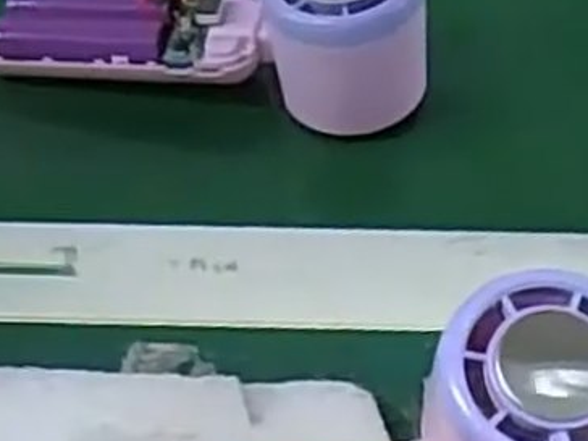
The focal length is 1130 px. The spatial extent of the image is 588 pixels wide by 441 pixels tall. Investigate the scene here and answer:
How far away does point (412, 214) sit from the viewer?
95.6cm

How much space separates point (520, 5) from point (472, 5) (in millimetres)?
37

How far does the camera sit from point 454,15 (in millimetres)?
906

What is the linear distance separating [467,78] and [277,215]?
0.19 meters

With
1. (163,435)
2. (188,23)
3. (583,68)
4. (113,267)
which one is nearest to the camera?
(163,435)

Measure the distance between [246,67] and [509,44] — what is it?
530 mm

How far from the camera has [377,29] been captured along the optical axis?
39.3cm

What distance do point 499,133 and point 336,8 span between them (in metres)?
0.56

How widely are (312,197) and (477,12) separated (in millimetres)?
201

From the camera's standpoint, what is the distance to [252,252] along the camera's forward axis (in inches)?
15.21

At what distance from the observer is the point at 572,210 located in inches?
37.01

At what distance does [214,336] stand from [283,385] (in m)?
0.04

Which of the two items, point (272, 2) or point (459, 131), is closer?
point (272, 2)

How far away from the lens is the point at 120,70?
0.42 meters

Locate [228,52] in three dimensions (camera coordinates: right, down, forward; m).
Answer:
(-0.024, -0.061, 0.418)

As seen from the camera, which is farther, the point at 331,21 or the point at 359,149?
the point at 359,149

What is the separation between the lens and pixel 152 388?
1.119ft

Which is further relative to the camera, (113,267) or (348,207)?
(348,207)

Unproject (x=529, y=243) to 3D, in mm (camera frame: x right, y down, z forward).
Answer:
(80, 8, 384)

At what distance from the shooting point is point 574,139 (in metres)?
0.93

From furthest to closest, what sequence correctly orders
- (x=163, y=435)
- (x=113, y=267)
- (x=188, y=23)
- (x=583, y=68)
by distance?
1. (x=583, y=68)
2. (x=188, y=23)
3. (x=113, y=267)
4. (x=163, y=435)

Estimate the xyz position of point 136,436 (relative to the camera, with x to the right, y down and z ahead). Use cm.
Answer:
(-4.6, 6.4, 33.1)

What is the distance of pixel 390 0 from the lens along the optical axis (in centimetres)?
39.3
